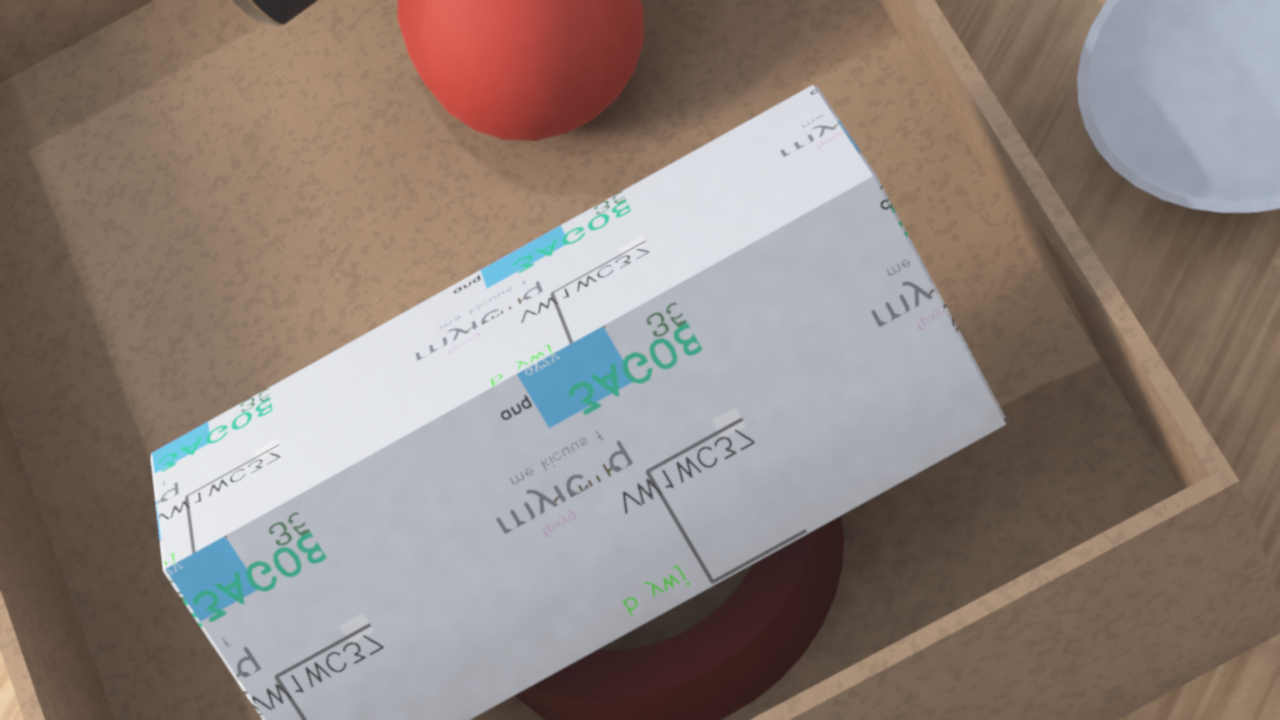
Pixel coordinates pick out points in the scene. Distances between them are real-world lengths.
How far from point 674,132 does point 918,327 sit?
196 millimetres

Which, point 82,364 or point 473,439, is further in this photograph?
point 82,364

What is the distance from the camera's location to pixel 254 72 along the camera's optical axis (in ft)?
3.80

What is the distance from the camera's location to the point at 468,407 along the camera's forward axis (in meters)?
0.90

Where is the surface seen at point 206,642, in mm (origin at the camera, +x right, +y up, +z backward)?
(-123, -80, -1044)

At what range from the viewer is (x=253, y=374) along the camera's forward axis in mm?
1091

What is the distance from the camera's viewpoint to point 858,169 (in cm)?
90.4

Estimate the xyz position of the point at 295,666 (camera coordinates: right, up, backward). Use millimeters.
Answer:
(-86, -77, -922)

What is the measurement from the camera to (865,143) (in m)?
1.07

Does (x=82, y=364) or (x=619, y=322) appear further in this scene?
(x=82, y=364)

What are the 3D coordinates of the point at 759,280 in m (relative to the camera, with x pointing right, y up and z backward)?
(0.029, 0.019, -0.903)

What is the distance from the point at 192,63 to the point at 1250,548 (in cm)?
41.4

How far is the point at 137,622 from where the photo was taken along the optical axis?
1055 millimetres

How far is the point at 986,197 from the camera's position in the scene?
1044mm

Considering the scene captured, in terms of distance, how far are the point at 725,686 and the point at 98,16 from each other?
35.1 centimetres

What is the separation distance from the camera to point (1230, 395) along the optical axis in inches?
38.89

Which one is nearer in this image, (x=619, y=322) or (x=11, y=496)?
(x=619, y=322)

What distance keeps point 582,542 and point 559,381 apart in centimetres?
4.5

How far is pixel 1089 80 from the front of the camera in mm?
1033

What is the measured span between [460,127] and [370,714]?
0.810ft

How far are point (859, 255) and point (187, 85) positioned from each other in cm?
33.0
